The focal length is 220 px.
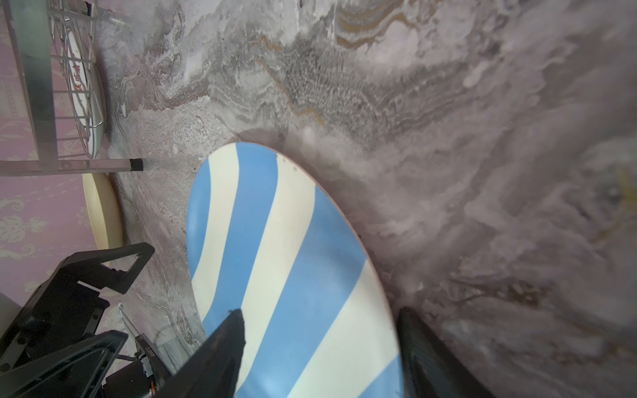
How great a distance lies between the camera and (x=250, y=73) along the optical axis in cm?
13.7

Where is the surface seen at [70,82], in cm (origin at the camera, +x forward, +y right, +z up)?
(44.3, -49.3, 20.9)

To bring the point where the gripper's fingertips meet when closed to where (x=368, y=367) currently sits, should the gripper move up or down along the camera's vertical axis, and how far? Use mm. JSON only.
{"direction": "down", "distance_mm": 21}

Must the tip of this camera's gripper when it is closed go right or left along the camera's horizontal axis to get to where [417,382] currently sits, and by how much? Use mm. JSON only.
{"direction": "right", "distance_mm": 36}

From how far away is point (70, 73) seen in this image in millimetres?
430

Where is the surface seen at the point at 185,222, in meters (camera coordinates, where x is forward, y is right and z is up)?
(0.237, -0.142, -0.027)

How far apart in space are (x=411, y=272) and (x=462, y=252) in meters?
0.021

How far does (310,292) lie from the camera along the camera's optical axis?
119 mm

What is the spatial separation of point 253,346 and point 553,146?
0.188 meters

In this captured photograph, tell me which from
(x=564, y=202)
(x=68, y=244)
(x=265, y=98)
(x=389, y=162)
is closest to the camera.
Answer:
(x=564, y=202)

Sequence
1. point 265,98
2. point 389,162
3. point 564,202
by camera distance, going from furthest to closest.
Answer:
point 265,98
point 389,162
point 564,202

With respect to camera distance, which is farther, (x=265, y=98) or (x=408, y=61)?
(x=265, y=98)

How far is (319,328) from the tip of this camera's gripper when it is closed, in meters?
0.027

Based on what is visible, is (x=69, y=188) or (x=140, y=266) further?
(x=69, y=188)

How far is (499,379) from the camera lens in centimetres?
7.9

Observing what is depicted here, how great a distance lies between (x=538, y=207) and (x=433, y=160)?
0.105 feet

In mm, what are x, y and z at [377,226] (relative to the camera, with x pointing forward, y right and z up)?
(99, 26, -13)

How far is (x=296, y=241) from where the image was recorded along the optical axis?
12.1 centimetres

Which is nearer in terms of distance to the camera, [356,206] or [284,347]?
[356,206]

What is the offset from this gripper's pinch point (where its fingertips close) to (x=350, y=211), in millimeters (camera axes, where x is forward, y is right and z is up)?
(12, 15, 44)

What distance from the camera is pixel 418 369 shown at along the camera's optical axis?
8.3cm

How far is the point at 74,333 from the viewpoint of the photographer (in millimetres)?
220

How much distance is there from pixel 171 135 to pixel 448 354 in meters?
0.267

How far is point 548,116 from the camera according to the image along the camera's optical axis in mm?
62

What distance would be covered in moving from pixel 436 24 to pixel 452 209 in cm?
5.9

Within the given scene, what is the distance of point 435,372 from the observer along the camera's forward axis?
7.0cm

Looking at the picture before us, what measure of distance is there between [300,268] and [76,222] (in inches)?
31.47
